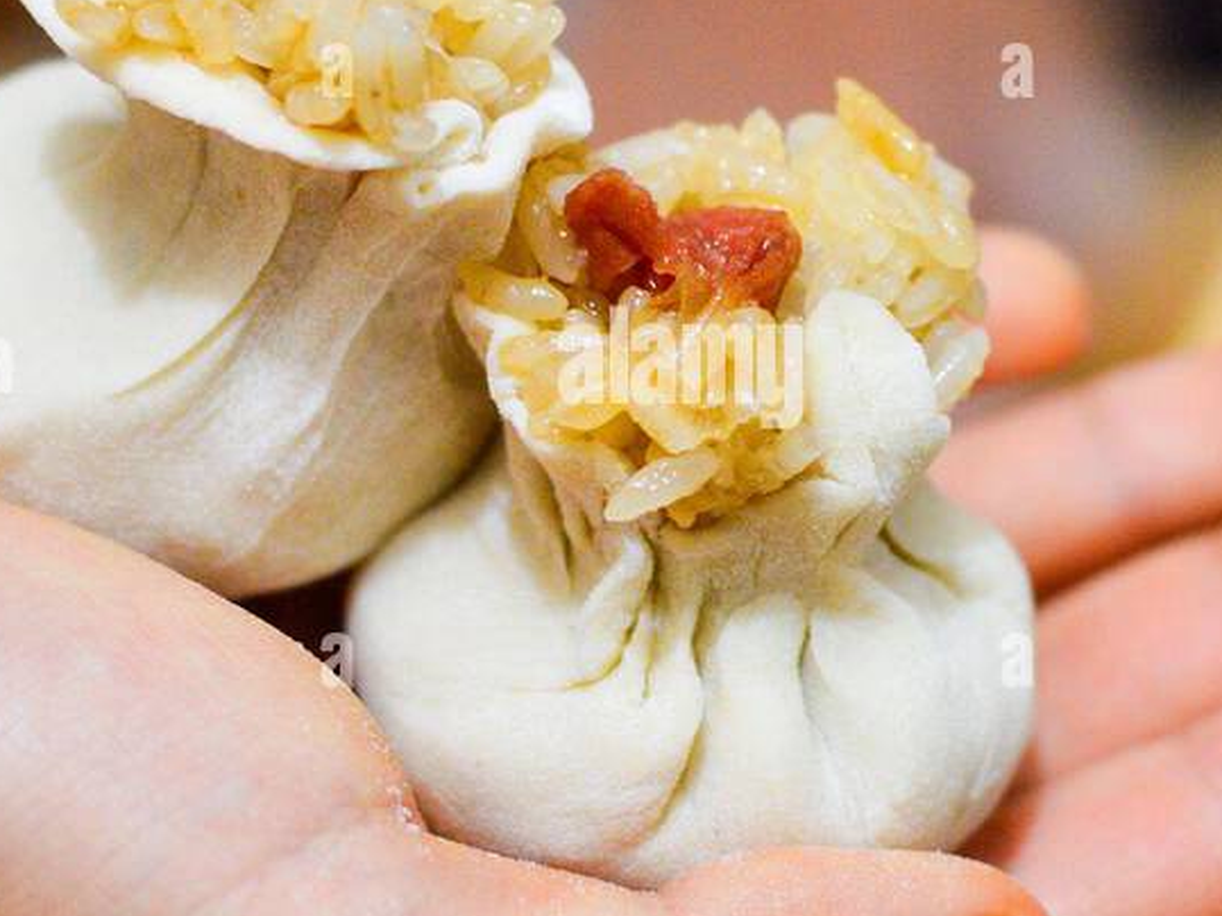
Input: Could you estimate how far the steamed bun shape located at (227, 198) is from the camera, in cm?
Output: 27.8
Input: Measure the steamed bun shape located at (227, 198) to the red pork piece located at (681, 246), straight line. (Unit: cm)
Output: 3.8
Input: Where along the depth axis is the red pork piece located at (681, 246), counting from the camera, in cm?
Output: 27.2
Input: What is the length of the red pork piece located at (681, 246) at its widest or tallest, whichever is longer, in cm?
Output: 1.8
